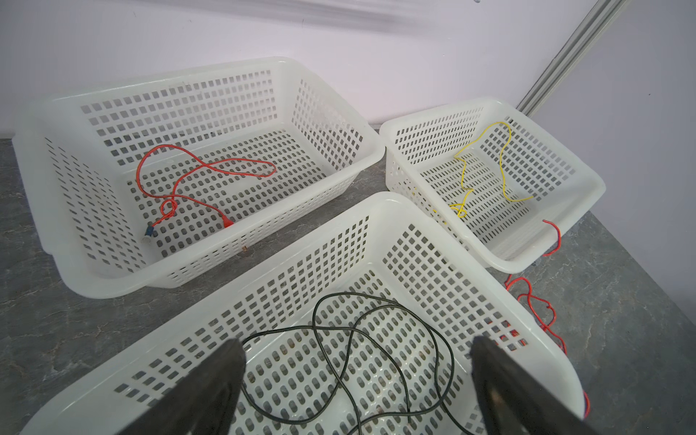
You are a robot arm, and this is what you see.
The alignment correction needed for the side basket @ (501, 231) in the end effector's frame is 28cm to the right and 14cm down.
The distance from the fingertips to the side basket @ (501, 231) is 44cm.
